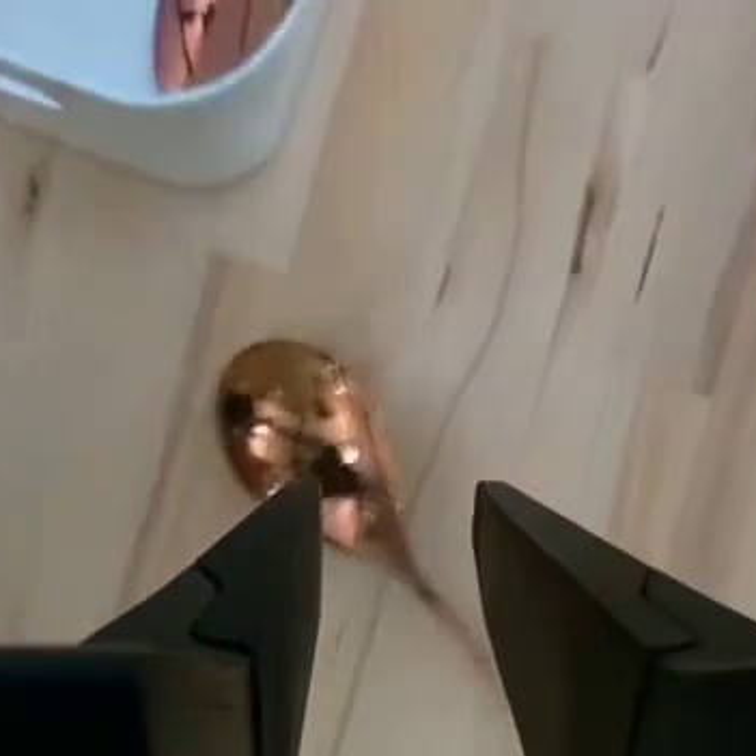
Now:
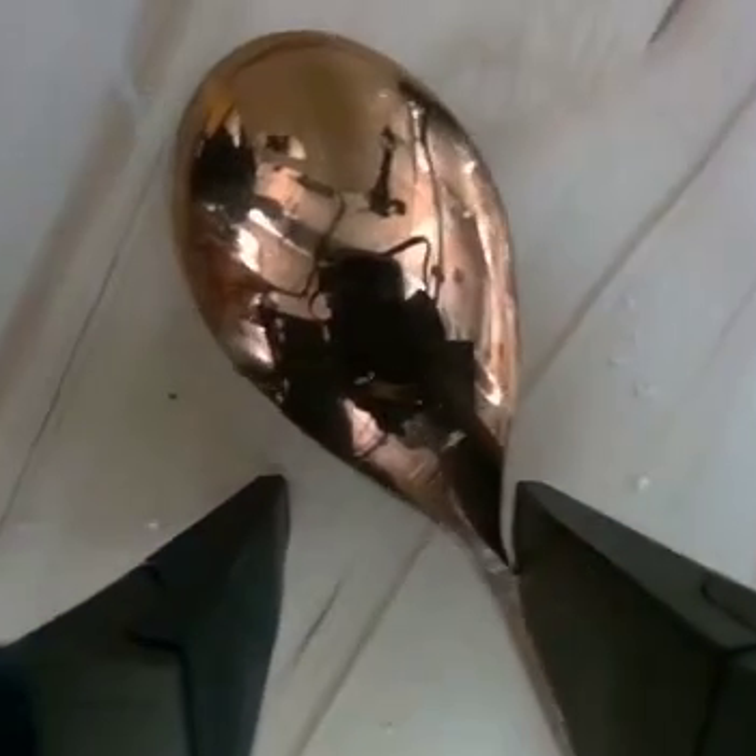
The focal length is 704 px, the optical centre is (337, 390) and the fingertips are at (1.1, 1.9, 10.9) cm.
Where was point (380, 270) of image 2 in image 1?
[326, 446]
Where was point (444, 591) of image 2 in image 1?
[407, 620]
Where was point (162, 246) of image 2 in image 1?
[212, 449]
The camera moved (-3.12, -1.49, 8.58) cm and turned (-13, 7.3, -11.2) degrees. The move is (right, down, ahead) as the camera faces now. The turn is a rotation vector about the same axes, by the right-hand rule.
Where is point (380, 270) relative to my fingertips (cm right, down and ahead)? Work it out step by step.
In image 1: (326, 446)
Lens distortion: small
Corrected for the turn = (326, 446) rotated by (13, -7.3, 11.2) degrees = (240, 274)
Shift in x = 240 − 380 = -140 px
Pixels from centre = 240 − 337 = -97 px
Depth = (focal length × move right − pixels from centre × move ahead) ÷ shift = (704 × (-3.12) − (-97) × 8.58) ÷ (-140) = (-2196.48 − (-832.26)) ÷ (-140) = -1364.22 ÷ (-140) = 9.7 cm
Right of the camera = (x − centre x) × depth ÷ focal length = (380 − 337) × 9.7 ÷ 704 = 0.6 cm
Down from the camera = (y − centre y) × depth ÷ focal length = (270 − 390) × 9.7 ÷ 704 = -1.7 cm
Offset = (right, down, depth) − fingertips = (0.6, -1.7, 9.7) − (1.1, 1.9, 10.9) = (-0.5, -3.6, -1.2) cm
Between the fingers? no
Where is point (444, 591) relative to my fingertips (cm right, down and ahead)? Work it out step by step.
In image 1: (407, 620)
Lens distortion: small
Corrected for the turn = (407, 620) rotated by (13, -7.3, 11.2) degrees = (287, 453)
Shift in x = 287 − 444 = -157 px
Pixels from centre = 287 − 337 = -50 px
Depth = (focal length × move right − pixels from centre × move ahead) ÷ shift = (704 × (-3.12) − (-50) × 8.58) ÷ (-157) = (-2196.48 − (-429)) ÷ (-157) = -1767.48 ÷ (-157) = 11.3 cm
Right of the camera = (x − centre x) × depth ÷ focal length = (444 − 337) × 11.3 ÷ 704 = 1.7 cm
Down from the camera = (y − centre y) × depth ÷ focal length = (591 − 390) × 11.3 ÷ 704 = 3.2 cm
Offset = (right, down, depth) − fingertips = (1.7, 3.2, 11.3) − (1.1, 1.9, 10.9) = (0.6, 1.3, 0.4) cm
Between the fingers? maybe
